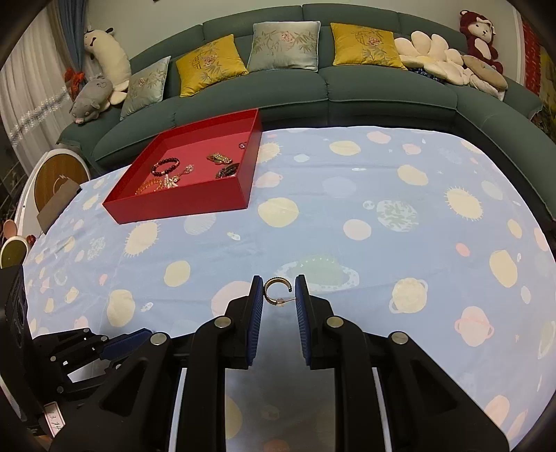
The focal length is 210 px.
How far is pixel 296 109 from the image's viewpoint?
79.3 centimetres

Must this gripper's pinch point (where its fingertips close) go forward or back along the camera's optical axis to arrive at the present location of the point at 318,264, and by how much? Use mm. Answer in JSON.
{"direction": "forward", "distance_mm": 64}

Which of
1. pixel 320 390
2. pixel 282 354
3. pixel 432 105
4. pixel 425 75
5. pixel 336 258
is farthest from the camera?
pixel 425 75

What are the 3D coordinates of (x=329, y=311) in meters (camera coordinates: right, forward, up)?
(0.022, 0.087, -0.038)

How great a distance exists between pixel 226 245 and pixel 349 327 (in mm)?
175

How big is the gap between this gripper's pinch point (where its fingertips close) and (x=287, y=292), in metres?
0.06

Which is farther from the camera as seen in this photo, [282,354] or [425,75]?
[425,75]

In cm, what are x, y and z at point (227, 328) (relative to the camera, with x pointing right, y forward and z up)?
(-1.9, 7.3, -3.9)

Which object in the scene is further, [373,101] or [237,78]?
[237,78]

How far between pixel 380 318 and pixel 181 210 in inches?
10.19

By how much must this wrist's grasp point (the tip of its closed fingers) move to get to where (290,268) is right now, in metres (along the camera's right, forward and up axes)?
(0.010, 0.065, -0.003)

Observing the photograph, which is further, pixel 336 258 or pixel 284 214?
pixel 284 214

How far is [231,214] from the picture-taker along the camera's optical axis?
0.840 ft

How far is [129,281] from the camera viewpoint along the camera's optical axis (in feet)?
0.69

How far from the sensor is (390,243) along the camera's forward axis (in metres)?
0.19

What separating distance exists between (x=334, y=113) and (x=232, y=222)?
0.80 metres

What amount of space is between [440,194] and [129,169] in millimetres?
502

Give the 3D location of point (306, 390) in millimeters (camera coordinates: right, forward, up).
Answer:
(21, 122, -121)

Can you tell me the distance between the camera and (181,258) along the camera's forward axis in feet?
0.73

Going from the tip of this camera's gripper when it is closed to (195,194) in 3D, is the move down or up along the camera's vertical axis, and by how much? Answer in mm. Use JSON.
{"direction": "up", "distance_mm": 74}

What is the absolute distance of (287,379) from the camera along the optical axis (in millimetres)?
130

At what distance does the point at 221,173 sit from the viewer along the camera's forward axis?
294 millimetres

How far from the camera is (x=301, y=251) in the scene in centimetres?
20.6

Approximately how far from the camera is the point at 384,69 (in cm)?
76.7

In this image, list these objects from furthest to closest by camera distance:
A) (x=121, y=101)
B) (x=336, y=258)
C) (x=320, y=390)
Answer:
(x=121, y=101) > (x=336, y=258) > (x=320, y=390)

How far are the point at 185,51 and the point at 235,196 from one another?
1562mm

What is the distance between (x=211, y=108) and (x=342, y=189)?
0.81 metres
